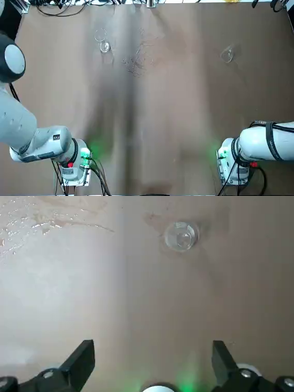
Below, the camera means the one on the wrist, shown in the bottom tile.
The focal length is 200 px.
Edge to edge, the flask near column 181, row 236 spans 10.0 cm.
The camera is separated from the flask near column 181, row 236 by 57.2 cm.
